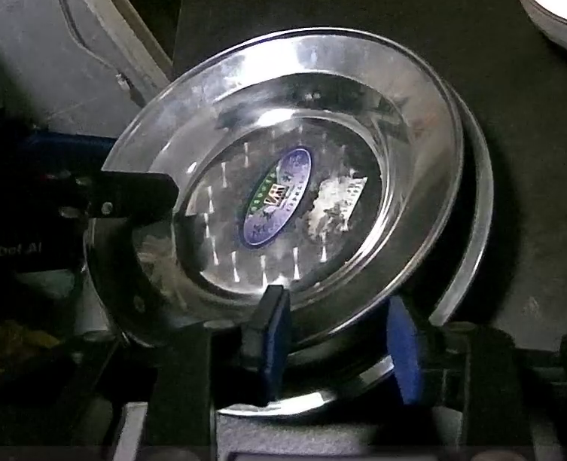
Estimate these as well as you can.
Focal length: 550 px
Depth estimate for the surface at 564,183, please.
8.0in
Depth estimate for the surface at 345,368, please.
6.5in
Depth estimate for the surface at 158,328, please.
7.5in
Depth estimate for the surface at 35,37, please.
38.9in
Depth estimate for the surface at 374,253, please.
6.9in
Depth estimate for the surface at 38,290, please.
49.1in
